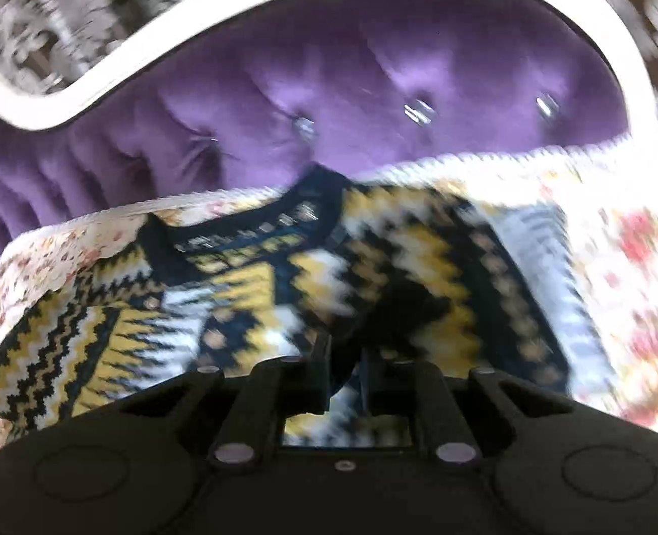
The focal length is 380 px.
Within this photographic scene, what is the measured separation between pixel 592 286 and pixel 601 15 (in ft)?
0.725

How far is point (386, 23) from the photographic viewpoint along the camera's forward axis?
22.0 centimetres

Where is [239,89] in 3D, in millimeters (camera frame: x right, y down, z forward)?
(-73, -141, 271)

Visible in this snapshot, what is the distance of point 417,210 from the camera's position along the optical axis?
0.221 m

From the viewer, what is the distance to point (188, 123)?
0.983 feet

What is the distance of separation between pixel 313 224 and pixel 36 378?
9.56 inches

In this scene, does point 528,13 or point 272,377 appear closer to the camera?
point 272,377

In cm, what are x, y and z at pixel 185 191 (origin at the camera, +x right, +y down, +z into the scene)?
(-14.1, -7.3, 34.3)

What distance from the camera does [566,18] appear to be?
190mm

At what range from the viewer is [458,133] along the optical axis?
0.257m

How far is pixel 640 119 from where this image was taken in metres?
0.222

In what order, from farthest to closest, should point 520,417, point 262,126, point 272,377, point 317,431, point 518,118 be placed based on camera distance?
point 262,126, point 518,118, point 317,431, point 272,377, point 520,417

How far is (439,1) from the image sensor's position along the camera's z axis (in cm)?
20.4

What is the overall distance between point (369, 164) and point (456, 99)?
8.5 cm

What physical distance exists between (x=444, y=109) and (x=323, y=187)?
107 mm

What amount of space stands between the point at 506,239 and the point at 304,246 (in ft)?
0.388

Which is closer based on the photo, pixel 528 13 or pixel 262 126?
pixel 528 13

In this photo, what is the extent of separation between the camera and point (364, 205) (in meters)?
0.235

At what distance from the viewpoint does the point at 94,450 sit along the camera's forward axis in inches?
2.02

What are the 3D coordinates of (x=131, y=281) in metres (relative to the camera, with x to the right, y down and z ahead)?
(-0.160, 0.012, 0.274)

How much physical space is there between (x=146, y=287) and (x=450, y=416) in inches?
9.73

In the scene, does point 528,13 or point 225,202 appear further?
point 225,202

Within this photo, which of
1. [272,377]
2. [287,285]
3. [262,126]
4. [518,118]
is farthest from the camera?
[262,126]
